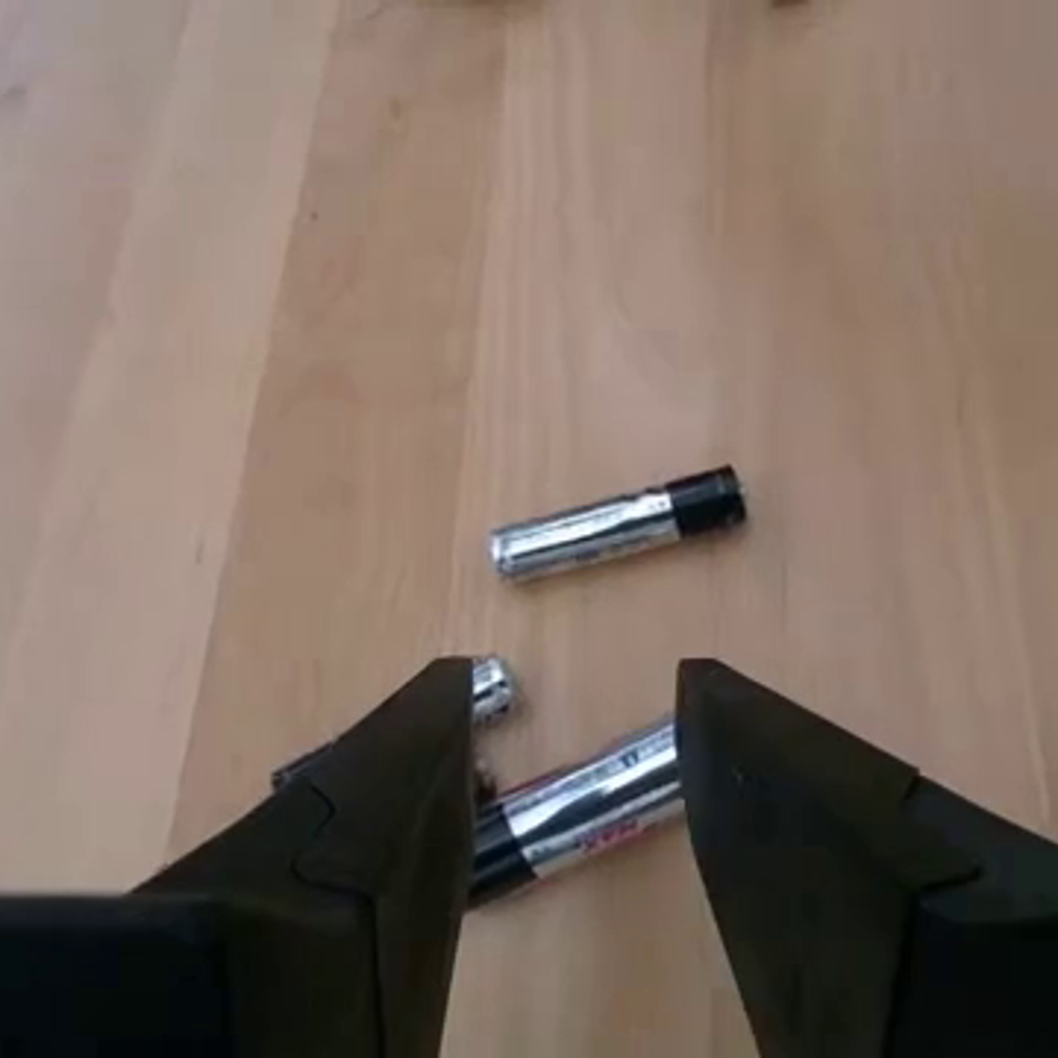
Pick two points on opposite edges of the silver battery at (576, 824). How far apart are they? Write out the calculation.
True size ≈ 1.2 cm
Edges: (554, 775), (590, 852)
Size in pixels = √((590 - 554)² + (852 - 775)²) = 85 px
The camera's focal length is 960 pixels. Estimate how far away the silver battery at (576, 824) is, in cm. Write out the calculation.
Depth = focal length × true size / size in pixels = 960 × 1.2 / 85 = 13.6 cm
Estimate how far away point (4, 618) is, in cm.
19.3
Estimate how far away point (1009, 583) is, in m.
0.145
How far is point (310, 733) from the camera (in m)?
0.166
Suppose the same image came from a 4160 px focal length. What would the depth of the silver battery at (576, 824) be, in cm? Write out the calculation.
Depth = focal length × true size / size in pixels = 4160 × 1.2 / 85 = 58.7 cm
